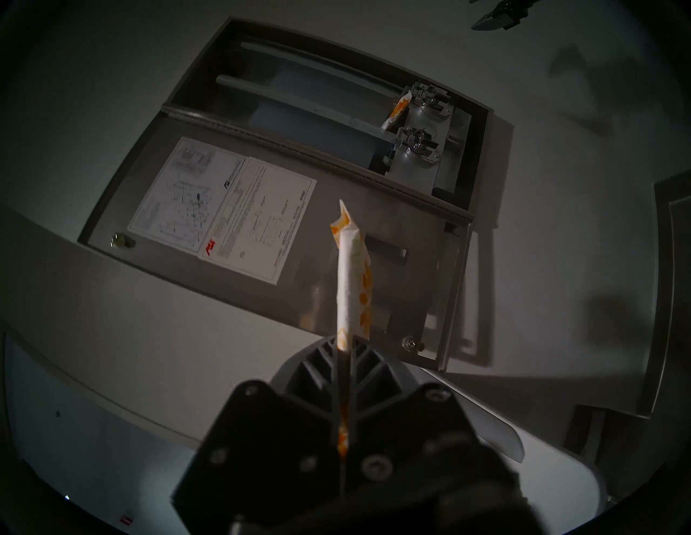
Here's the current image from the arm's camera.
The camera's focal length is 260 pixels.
How far from the camera would you say pixel x=106, y=431 is (cm)?
82.2 centimetres
the depth at pixel x=170, y=95 (cm)?
44.3 centimetres
Give the depth of pixel x=315, y=167 relative to the camera. (in cm)
48.9 centimetres
